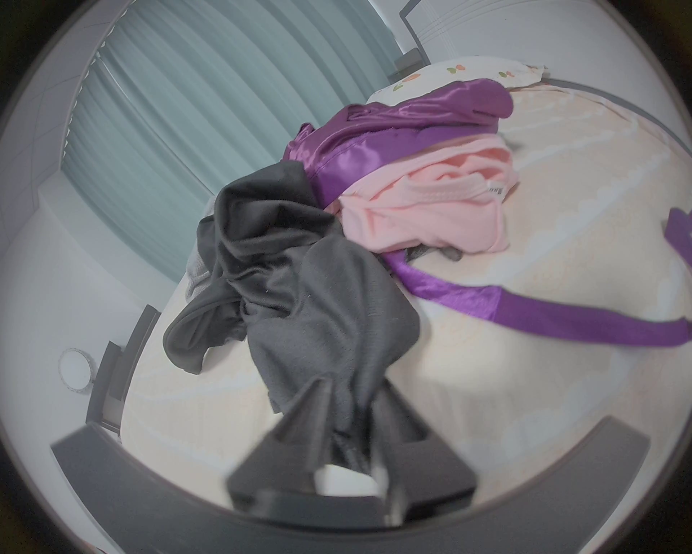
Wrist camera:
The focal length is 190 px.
The spot at (448, 354) is how far from the camera?
Answer:
8.0 centimeters
Please give distance of the spot at (402, 223) from the spot at (208, 313).
Answer:
20.5 centimeters
Estimate the distance between the camera and the spot at (369, 229).
Answer:
13.5 centimeters
Can you tell how far the spot at (483, 139) is from the camera?
Answer:
10.5 centimeters
What depth would a depth sensor at the camera report for the spot at (208, 313)?
Answer:
17.0 centimeters
Compare the depth of the spot at (386, 332) and the spot at (288, 172); which is closer to the camera?
Answer:
The spot at (386, 332)
